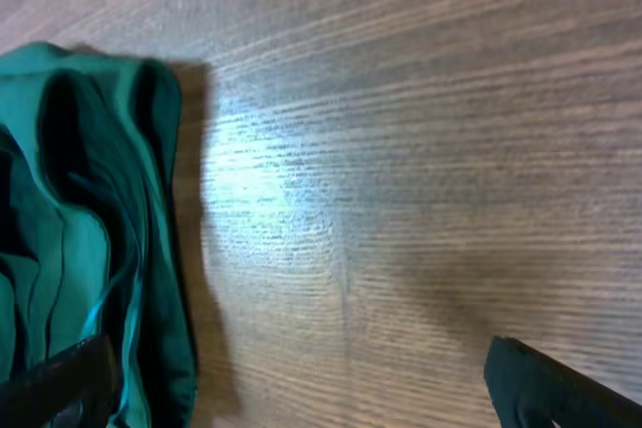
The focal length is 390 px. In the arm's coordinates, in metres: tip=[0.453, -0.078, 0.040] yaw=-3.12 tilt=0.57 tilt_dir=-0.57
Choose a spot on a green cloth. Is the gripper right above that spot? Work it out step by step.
Green cloth: pixel (56, 118)
Going straight down, the gripper lands at: (377, 294)
Gap right in the image ≈ -0.140 m
Gap up in the image ≈ 0.067 m
Image right, in the arm's axes = (cos(yaw), sin(yaw)) = (cos(-3.12), sin(-3.12)) = (-1.000, -0.022)
Image up, in the arm's axes = (-sin(yaw), cos(yaw)) = (0.022, -1.000)
Move = gap right · image right + gap up · image up = -0.140 · (-1.000, -0.022) + 0.067 · (0.022, -1.000) = (0.141, -0.064) m
Goal = tip + move = (0.453, -0.078) + (0.141, -0.064) = (0.594, -0.142) m
Distance to move = √(0.141² + (-0.064)²) = 0.155 m
Lined up (within 0.02 m)? 0.155 ≥ 0.02, so no
